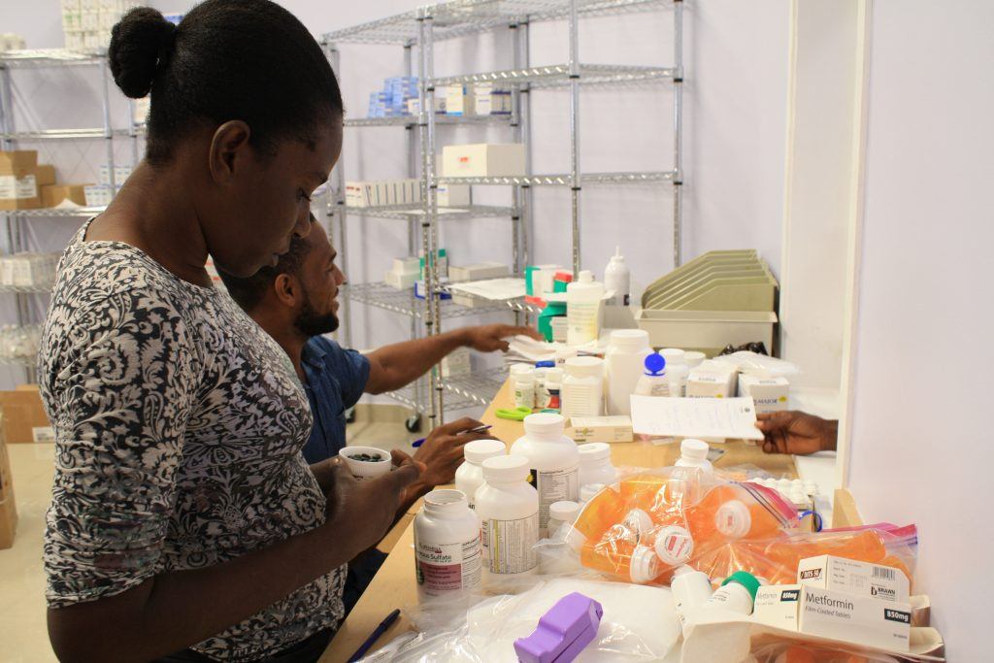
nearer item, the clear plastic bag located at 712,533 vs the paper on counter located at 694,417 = clear plastic bag
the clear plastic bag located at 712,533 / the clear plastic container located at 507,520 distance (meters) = 0.23
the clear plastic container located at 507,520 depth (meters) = 1.29
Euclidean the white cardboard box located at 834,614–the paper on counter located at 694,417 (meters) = 0.74
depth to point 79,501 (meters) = 1.02
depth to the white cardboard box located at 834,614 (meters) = 1.09
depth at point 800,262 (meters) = 2.34
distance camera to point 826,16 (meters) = 2.29
